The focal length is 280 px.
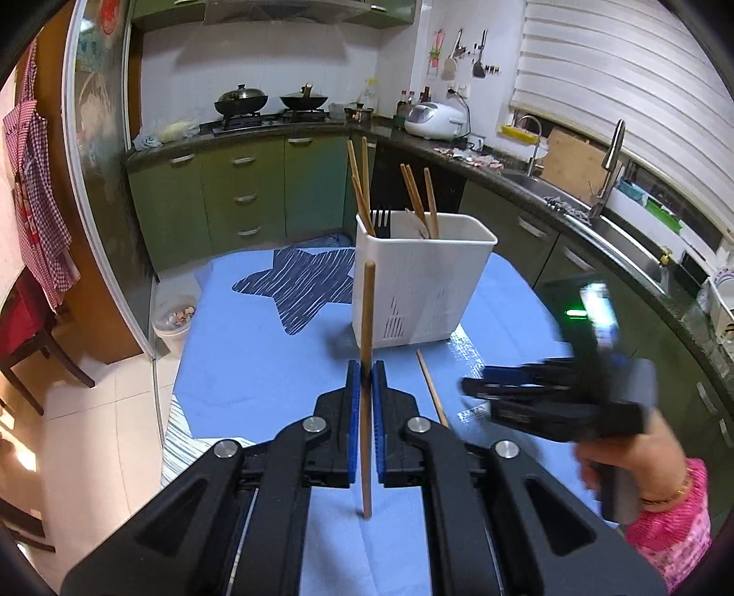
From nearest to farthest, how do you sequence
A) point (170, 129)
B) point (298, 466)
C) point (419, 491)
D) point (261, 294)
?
point (298, 466) < point (419, 491) < point (261, 294) < point (170, 129)

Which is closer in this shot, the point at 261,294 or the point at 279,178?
the point at 261,294

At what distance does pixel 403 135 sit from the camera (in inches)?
50.65

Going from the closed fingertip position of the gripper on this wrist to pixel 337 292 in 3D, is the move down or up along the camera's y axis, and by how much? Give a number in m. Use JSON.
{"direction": "up", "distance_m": 0.047}

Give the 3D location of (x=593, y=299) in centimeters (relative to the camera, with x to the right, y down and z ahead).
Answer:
(14.0, -0.1, 13.1)

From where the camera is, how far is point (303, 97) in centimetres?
128.8

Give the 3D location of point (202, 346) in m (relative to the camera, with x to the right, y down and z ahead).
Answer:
(-0.208, 0.059, 0.317)

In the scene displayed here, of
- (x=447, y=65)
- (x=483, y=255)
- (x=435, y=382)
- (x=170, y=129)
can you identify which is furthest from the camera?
(x=447, y=65)

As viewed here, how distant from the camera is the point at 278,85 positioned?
144.9 cm

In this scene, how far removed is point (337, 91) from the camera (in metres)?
1.675

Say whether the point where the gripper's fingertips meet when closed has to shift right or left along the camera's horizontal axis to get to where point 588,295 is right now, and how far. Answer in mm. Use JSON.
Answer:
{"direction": "right", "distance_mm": 135}

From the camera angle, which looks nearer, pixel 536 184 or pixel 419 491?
pixel 419 491

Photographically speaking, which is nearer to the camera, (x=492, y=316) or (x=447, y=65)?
(x=492, y=316)

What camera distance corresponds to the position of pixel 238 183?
132.0 cm

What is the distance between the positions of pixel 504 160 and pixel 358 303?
1365 mm

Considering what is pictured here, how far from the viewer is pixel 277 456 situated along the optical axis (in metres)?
0.064

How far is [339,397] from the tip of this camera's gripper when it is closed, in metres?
0.037

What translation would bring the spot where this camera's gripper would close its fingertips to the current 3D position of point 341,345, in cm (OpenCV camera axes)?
(-2.9, 2.1, 21.7)

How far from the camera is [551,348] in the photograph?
375mm

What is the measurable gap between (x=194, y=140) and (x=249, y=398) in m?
1.427

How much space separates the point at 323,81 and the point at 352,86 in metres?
0.239

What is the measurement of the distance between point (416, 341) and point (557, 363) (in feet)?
0.591

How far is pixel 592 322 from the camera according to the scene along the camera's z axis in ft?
0.411

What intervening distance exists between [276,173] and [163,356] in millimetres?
1125

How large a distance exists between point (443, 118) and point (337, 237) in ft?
3.476

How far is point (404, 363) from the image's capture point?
1.103 ft

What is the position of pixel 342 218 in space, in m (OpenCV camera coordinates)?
(-0.148, -0.557, 1.862)
